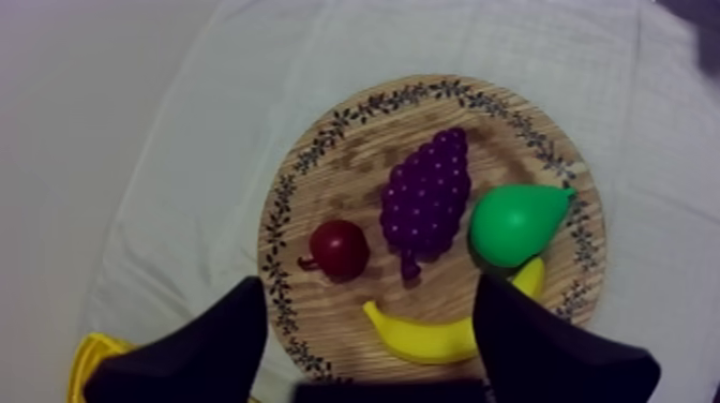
Picture this frame reflected across its vertical center line. On which side of the pear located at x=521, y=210, right or left, does the red fruit located at x=339, y=243 land? right
Compared with the pear, which side edge of the frame is the red fruit located at x=339, y=243 closer to, left or right? left
